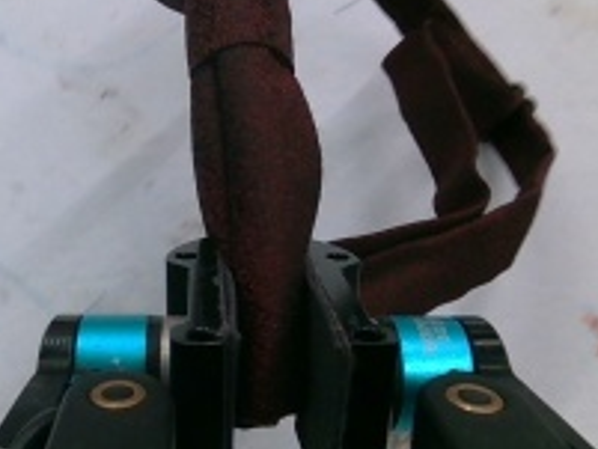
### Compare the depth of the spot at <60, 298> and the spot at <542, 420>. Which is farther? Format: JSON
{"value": "spot at <60, 298>"}

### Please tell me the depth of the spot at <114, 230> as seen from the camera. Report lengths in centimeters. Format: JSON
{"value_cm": 17.6}

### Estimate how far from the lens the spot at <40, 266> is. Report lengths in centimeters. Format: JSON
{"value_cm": 16.8}

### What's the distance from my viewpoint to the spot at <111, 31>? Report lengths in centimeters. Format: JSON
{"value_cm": 21.0}

